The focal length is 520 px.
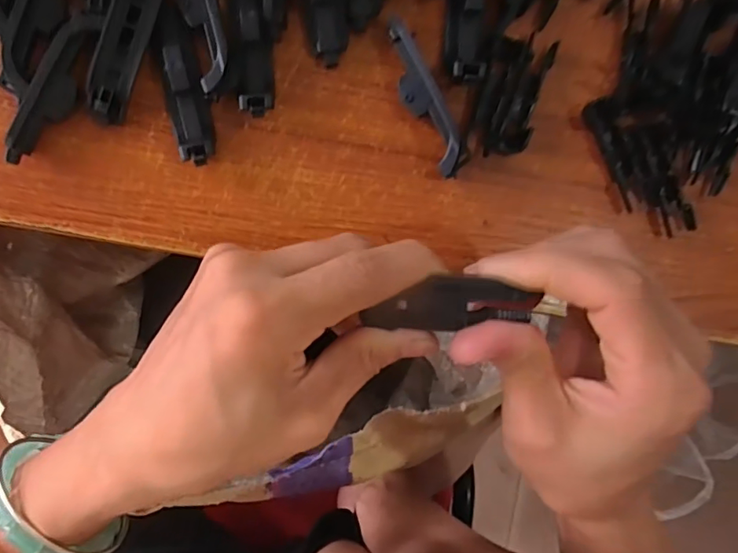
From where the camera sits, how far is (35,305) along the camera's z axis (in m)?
0.287

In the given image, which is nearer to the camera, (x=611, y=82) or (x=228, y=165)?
(x=228, y=165)

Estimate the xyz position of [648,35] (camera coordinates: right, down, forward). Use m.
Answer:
(0.133, -0.116, 0.271)

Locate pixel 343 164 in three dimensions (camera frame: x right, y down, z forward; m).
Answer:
(-0.013, -0.053, 0.251)

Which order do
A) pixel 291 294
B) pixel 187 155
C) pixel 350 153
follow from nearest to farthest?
pixel 291 294, pixel 187 155, pixel 350 153

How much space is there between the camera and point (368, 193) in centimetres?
25.4

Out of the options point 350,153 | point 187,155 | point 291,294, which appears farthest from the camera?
point 350,153

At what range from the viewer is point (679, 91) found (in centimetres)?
26.5

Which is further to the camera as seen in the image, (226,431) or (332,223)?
(332,223)

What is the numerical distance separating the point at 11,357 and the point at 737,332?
1.226ft

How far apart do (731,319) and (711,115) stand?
0.332 feet

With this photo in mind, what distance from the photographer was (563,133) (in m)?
0.270

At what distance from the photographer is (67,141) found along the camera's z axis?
0.748ft

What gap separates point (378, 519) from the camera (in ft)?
1.224

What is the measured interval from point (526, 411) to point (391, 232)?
0.350 feet

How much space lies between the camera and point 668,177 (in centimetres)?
27.4

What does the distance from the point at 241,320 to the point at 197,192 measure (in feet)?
0.391

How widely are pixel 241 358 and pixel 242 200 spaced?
0.387ft

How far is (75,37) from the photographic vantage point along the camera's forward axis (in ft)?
0.697

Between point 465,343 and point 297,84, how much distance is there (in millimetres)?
149

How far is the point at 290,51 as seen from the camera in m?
0.246

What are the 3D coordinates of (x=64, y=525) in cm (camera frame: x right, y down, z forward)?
(-10.5, 8.6, 16.8)
